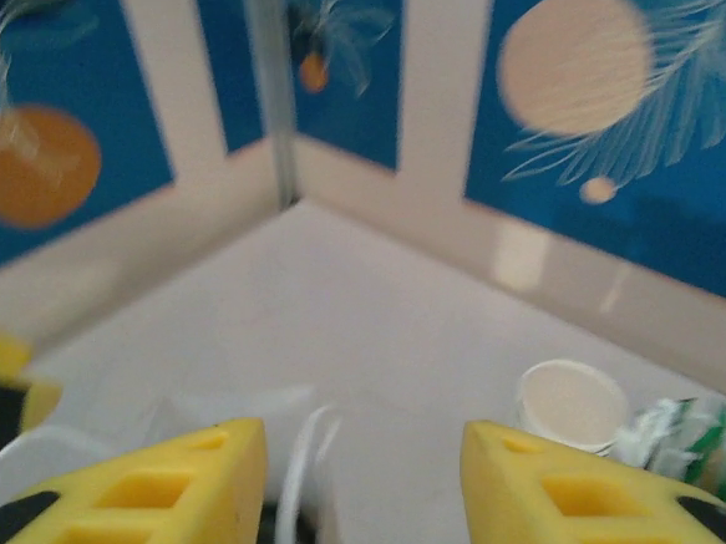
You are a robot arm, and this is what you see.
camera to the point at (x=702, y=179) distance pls 549 mm
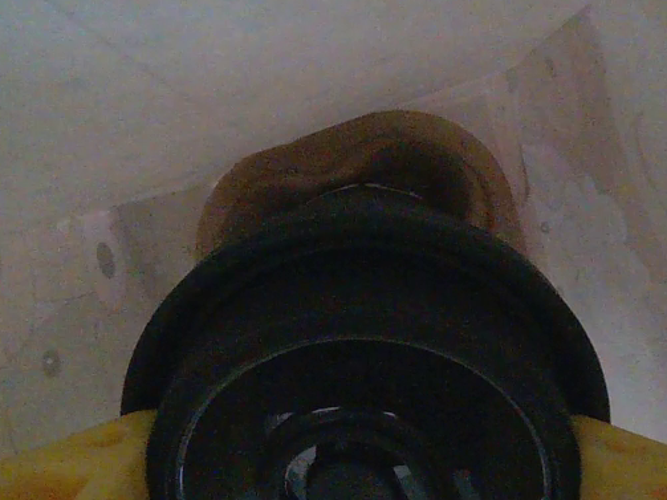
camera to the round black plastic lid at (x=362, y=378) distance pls 78 mm
